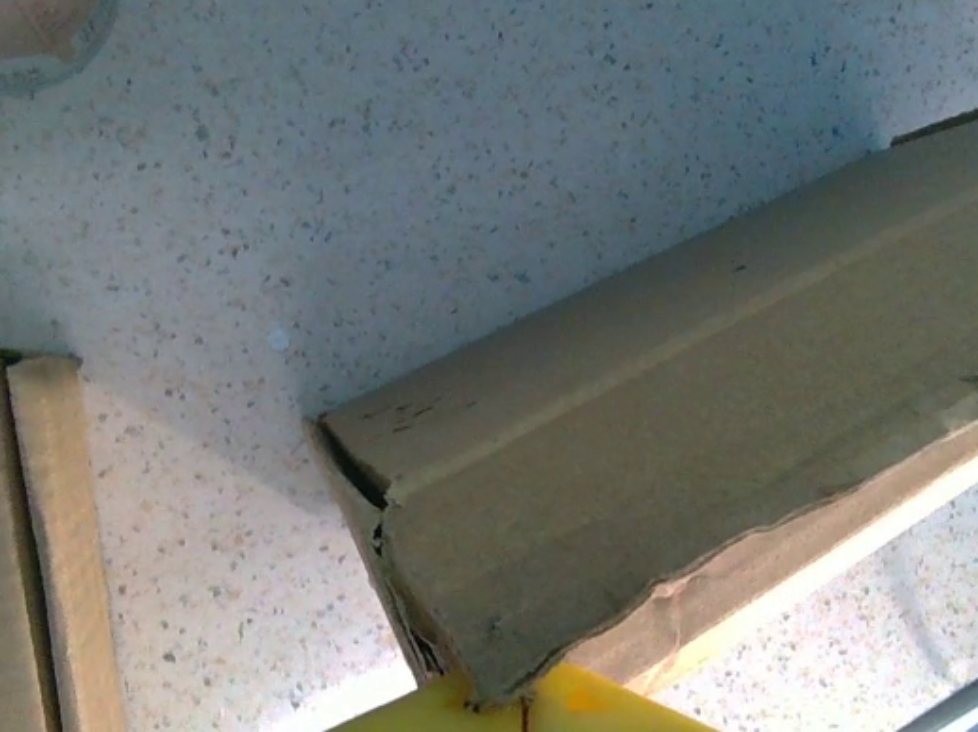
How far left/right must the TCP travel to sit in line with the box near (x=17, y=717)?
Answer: 13.2 cm to the left or so.
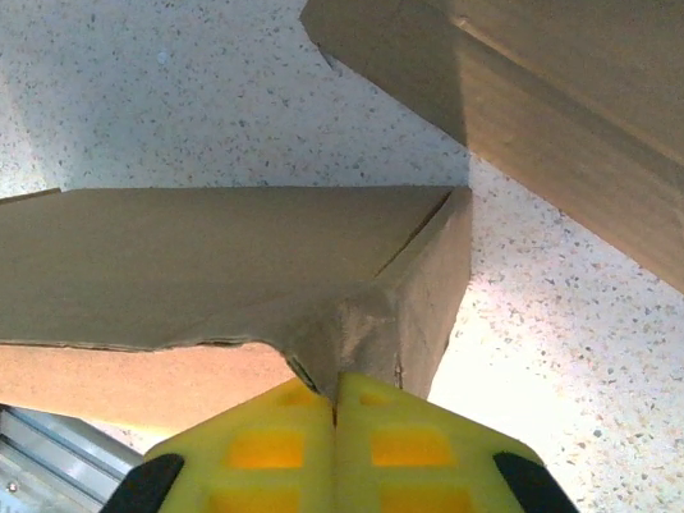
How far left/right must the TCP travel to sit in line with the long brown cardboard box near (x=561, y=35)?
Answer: 10.7 cm to the right or so.
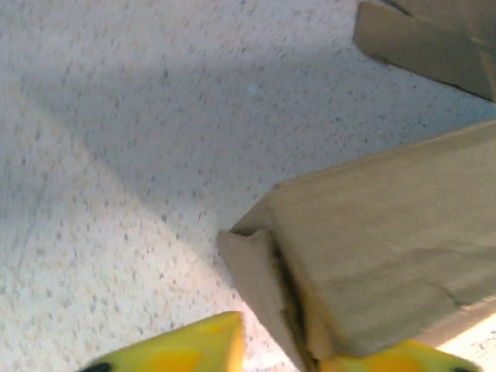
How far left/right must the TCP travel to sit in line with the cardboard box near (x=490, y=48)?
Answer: 19.3 cm to the right or so.
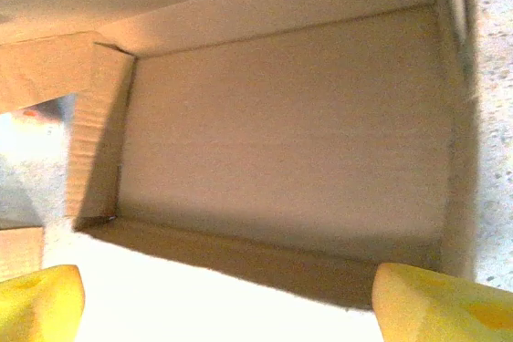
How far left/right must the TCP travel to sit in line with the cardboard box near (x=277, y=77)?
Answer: 3.8 cm to the right or so.
